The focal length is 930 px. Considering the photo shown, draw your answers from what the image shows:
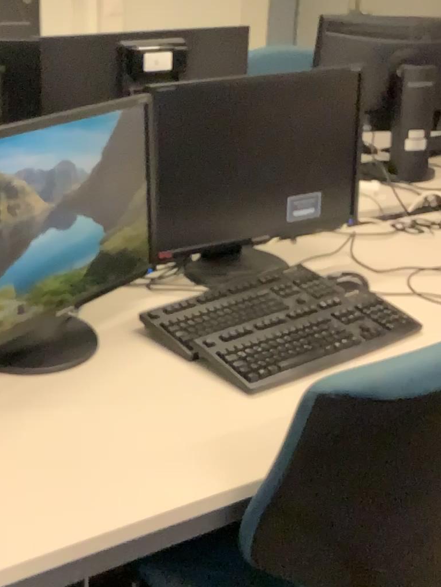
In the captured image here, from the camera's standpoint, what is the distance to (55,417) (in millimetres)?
1494

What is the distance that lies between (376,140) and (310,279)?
89 cm

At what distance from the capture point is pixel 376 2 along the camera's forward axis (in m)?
4.71

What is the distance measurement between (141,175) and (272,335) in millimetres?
397

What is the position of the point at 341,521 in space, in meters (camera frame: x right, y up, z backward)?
(0.16, -0.31, -1.30)

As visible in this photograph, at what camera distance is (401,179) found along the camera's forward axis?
111 inches

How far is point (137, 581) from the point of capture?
1.68 m

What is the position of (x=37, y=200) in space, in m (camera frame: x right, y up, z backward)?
(-0.31, 0.16, -1.57)

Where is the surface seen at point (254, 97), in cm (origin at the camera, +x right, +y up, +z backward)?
(7, 41, -193)

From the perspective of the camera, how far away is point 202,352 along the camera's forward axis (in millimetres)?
1680

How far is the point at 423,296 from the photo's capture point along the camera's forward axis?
2.03m

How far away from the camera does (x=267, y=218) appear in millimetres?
2054

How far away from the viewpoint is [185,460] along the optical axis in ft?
4.58

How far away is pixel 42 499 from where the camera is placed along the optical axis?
128 centimetres
